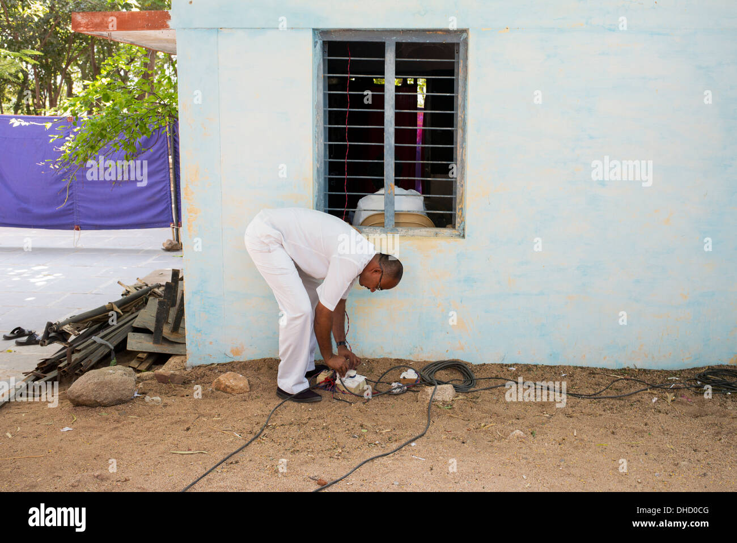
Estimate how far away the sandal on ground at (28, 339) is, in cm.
639.1
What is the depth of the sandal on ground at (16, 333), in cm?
657.4
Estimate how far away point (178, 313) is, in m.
5.836
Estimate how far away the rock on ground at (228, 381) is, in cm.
489.1
